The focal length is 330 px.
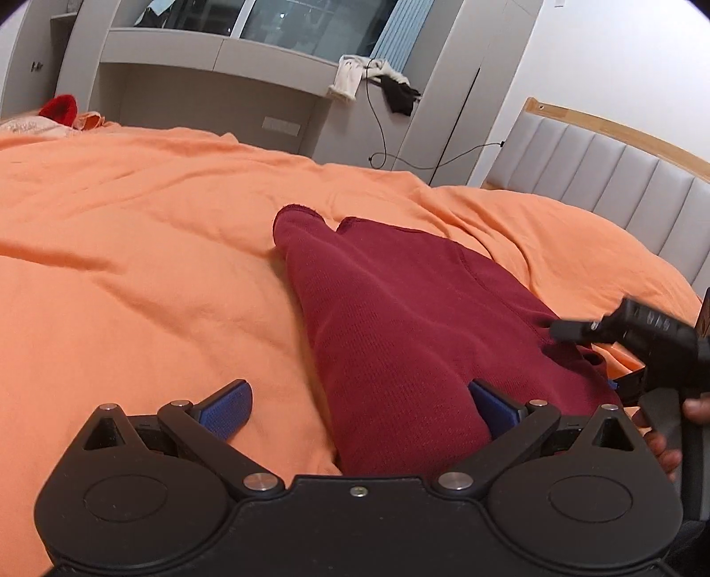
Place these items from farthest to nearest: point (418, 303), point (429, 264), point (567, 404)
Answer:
1. point (429, 264)
2. point (418, 303)
3. point (567, 404)

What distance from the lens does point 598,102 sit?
110.3 centimetres

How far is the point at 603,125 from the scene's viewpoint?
0.953m

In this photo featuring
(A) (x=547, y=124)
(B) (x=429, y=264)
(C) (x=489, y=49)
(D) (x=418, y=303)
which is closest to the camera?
(D) (x=418, y=303)

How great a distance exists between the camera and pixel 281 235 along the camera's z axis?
0.254 metres

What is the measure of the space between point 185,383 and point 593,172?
1407 mm

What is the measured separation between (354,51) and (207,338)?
2779 mm

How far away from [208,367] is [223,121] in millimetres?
2288

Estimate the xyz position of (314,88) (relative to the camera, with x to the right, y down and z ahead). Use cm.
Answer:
(-25.4, -116.4, 148.1)

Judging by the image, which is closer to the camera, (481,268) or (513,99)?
(481,268)

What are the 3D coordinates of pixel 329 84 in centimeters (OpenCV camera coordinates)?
(-18.0, -119.6, 148.2)

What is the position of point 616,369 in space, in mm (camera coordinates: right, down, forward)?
(292, 72, 296)

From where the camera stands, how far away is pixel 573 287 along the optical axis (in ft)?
1.625

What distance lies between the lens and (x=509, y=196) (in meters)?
0.649

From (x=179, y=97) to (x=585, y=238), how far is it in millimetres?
2334

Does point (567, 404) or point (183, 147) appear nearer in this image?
point (567, 404)

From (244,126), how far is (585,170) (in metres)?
2.025

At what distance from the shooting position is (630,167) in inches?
32.70

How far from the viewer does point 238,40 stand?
3.900ft

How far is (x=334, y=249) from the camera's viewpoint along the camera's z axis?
222 millimetres

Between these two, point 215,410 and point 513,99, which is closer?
point 215,410

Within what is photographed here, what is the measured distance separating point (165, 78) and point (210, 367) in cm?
236.6

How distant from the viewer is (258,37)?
1738 millimetres
